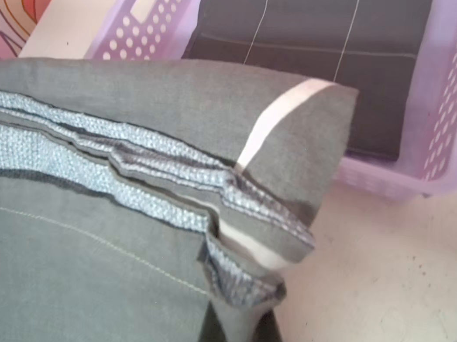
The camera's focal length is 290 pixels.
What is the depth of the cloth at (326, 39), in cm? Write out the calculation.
Physical size ≈ 24.7 cm
Edge pixels: (199, 12), (415, 59)
Size in pixels = sqrt((415 - 199)^2 + (59 - 12)^2) = 221 px
Depth = focal length * physical size / size in pixels = 290 * 24.7 / 221 = 32.4 cm
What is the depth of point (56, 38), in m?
0.49
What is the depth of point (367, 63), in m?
0.27
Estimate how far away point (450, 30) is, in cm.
27.0
